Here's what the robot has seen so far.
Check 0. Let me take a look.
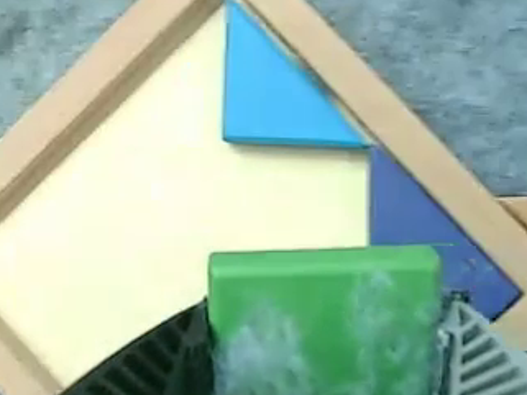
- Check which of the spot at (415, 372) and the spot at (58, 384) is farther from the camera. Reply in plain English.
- I'd go with the spot at (58, 384).
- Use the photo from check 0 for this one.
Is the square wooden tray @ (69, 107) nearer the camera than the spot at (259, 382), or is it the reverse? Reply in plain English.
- The spot at (259, 382) is nearer the lens.
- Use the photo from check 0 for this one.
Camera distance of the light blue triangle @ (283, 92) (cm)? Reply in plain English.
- The light blue triangle @ (283, 92) sits about 16.7 cm away.
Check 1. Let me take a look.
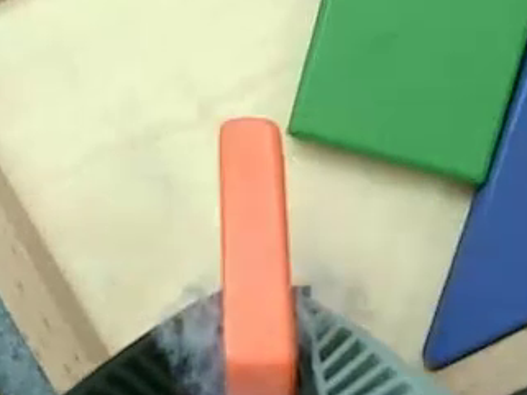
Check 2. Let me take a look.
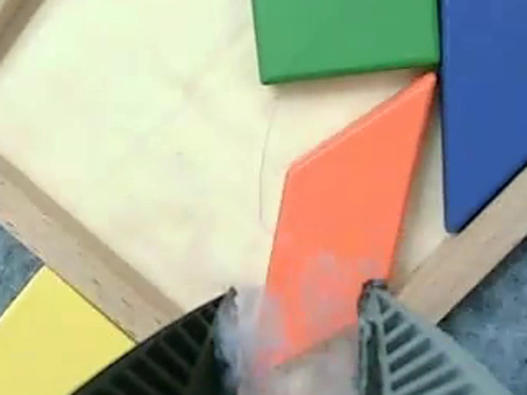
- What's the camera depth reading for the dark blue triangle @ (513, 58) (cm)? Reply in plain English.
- Depth: 13.7 cm.
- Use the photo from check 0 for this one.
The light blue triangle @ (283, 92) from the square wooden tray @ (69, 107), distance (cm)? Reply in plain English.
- Around 5.2 cm, point to point.
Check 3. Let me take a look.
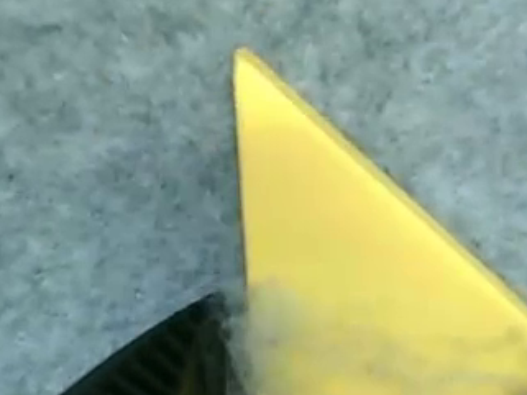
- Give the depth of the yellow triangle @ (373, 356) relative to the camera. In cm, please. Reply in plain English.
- 10.3 cm, roughly.
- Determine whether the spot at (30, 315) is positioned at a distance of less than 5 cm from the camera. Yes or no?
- No.
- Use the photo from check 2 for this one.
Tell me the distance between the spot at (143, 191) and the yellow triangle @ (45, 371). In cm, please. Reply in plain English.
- They're about 4.8 cm apart.
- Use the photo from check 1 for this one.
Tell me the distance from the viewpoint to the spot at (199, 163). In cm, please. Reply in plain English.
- It's about 13.3 cm away.
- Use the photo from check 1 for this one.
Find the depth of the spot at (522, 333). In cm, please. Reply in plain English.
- That's 12.6 cm.
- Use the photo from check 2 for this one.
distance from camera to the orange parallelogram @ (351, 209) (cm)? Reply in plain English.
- Around 14.7 cm.
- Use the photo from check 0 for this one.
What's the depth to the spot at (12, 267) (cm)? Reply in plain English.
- Roughly 18.6 cm.
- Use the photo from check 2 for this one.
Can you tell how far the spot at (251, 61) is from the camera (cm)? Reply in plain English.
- Looks like 15.0 cm.
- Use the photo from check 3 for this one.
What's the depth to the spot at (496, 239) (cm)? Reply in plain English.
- About 10.2 cm from the camera.
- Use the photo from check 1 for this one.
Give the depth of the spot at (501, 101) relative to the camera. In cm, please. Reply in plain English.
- Close to 12.3 cm.
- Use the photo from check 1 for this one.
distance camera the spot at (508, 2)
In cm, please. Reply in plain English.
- Maybe 12.2 cm.
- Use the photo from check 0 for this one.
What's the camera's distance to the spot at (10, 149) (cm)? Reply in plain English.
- About 18.0 cm.
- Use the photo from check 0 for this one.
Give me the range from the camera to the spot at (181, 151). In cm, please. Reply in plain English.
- Somewhere near 17.8 cm.
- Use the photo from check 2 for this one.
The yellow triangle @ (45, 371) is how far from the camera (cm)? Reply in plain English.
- It's roughly 16.7 cm from the lens.
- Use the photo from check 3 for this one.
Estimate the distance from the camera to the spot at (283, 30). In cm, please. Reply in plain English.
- Roughly 9.3 cm.
